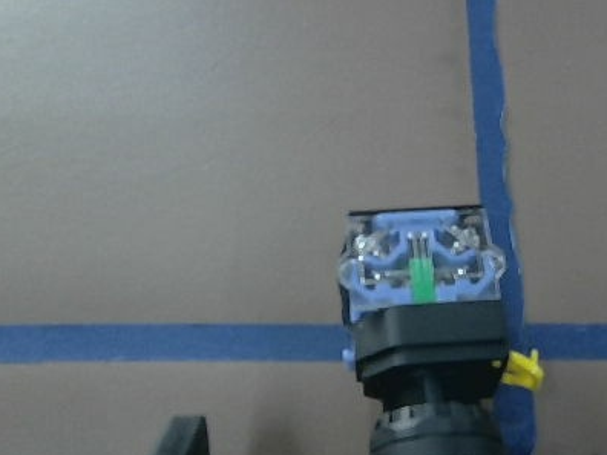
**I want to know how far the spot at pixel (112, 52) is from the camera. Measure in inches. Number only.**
9.1

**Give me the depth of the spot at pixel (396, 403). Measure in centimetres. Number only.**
14.8

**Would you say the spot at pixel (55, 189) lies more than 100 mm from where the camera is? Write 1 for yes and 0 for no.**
1

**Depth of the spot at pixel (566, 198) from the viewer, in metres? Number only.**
0.195

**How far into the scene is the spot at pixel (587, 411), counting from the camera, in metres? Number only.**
0.167

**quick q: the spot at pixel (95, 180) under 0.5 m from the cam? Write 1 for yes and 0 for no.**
1

